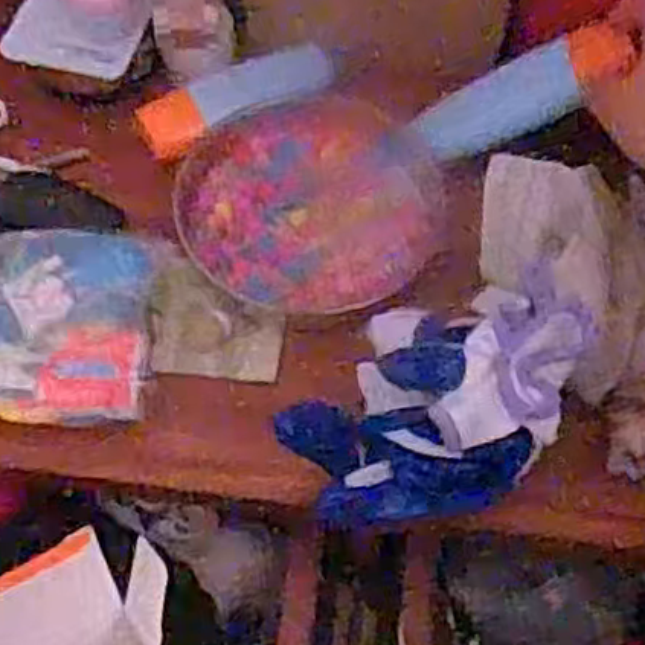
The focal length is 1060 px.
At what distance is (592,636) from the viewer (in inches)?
20.75

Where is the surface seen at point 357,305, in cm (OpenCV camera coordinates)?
(1.8, -0.9, 53.5)

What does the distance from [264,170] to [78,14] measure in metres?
0.132

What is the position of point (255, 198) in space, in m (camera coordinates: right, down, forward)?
(-0.036, -0.066, 0.569)

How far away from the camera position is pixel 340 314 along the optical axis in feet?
1.751

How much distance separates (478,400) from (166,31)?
28.5 centimetres

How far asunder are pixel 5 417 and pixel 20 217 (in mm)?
116

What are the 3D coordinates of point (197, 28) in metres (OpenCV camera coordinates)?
(-0.069, -0.162, 0.580)

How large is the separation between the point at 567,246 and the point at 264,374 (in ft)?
0.517

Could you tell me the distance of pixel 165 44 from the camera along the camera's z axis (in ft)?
1.909

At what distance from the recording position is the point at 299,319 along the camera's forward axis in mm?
531

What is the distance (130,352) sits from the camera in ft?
1.621

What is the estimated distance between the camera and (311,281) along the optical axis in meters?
0.543

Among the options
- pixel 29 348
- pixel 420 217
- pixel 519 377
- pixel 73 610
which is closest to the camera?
pixel 73 610

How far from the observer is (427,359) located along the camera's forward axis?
1.485 ft

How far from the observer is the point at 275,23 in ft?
1.914

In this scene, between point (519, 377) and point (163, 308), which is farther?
point (163, 308)

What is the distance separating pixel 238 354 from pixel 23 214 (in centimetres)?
14.0

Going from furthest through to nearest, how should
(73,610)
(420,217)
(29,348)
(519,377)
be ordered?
(420,217), (29,348), (519,377), (73,610)

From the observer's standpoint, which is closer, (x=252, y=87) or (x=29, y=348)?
(x=29, y=348)

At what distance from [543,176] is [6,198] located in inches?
10.92

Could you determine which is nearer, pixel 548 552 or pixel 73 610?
pixel 73 610

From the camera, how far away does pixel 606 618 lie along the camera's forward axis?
52.9 centimetres
